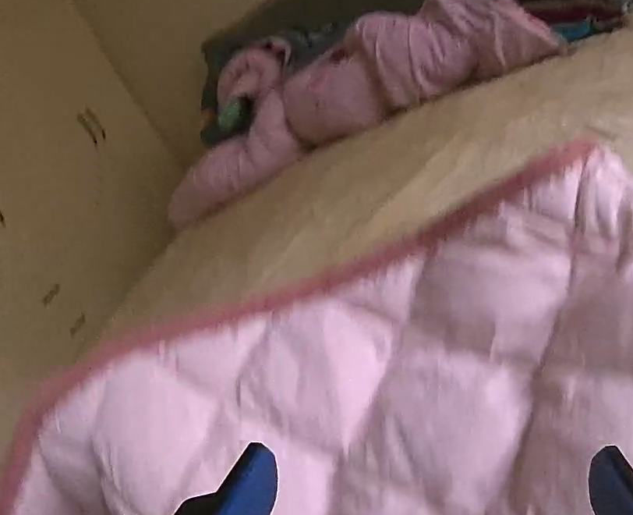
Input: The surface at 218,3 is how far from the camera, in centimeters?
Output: about 213.7 centimeters
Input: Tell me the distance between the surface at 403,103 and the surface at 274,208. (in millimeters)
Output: about 436 millimeters
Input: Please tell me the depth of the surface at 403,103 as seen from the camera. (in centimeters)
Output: about 121.5 centimeters
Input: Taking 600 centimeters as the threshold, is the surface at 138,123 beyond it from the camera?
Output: no
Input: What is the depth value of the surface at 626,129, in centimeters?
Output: about 52.9 centimeters
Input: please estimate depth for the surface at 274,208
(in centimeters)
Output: about 115.3 centimeters
